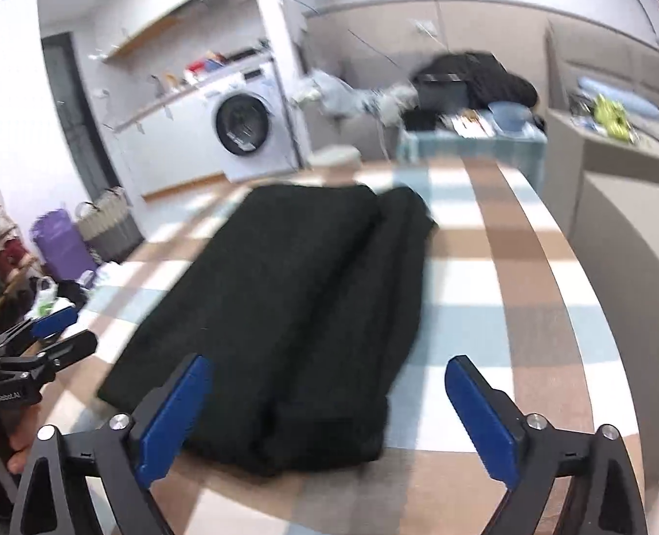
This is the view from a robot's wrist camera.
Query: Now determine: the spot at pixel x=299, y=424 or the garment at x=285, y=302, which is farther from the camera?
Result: The garment at x=285, y=302.
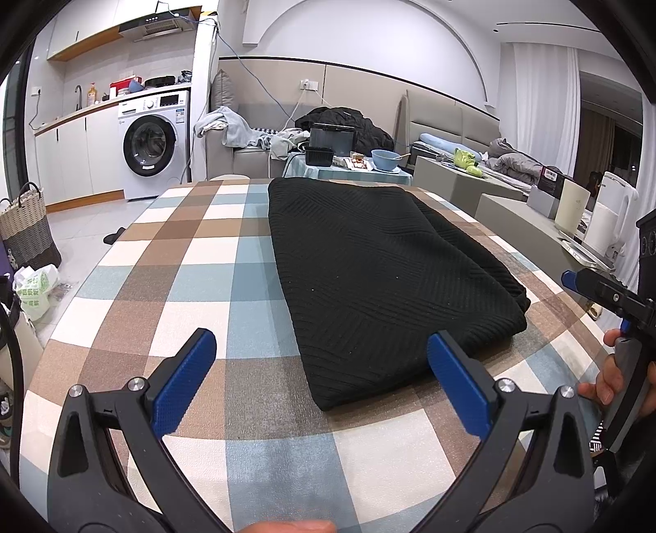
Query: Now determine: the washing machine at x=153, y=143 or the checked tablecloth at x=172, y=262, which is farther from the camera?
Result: The washing machine.
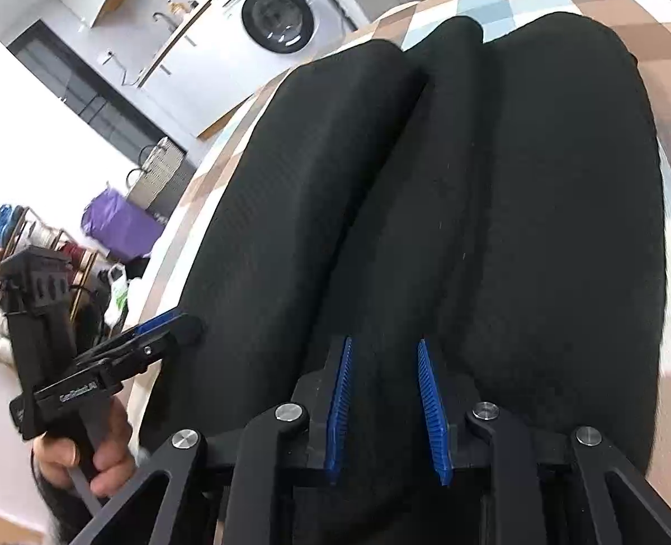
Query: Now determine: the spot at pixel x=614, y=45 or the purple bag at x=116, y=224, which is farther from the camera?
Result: The purple bag at x=116, y=224.
